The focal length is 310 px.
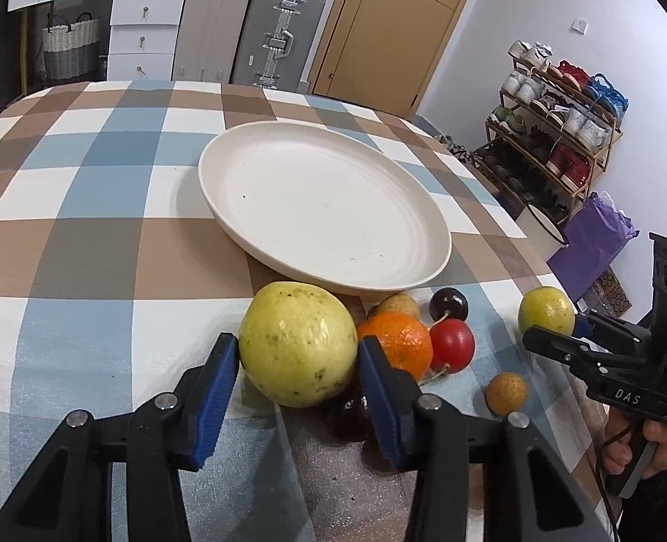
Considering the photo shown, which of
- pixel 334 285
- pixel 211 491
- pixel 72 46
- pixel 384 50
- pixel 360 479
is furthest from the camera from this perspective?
pixel 384 50

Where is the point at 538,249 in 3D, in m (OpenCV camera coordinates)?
(0.957, -0.091, 1.217)

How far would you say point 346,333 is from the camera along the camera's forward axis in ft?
0.414

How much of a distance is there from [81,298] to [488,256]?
39.8 cm

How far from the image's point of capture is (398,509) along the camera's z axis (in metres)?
0.130

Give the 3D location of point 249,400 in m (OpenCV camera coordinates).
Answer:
(-0.042, 0.067, 0.147)

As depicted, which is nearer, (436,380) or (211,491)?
(211,491)

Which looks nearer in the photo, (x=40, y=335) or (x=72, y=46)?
(x=40, y=335)

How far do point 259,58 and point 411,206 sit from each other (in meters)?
1.645

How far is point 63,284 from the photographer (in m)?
0.137

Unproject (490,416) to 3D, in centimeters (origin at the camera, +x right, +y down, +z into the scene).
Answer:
(12.0, 10.7, 19.3)

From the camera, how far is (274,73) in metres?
1.509

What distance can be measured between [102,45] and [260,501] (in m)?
2.370

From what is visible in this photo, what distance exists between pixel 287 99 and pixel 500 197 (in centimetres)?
163.0

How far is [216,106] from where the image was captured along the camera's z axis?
1.182 feet

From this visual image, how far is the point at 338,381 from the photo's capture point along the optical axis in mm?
119

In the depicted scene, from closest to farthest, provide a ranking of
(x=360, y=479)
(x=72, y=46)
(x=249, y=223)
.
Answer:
(x=360, y=479) → (x=249, y=223) → (x=72, y=46)

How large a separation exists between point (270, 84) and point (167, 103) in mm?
1496

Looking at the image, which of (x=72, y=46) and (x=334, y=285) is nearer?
(x=334, y=285)

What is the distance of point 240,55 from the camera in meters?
1.387

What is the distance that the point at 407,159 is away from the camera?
45.4 centimetres

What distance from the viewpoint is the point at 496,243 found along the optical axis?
0.380 meters

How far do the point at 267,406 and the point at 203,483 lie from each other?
53 mm
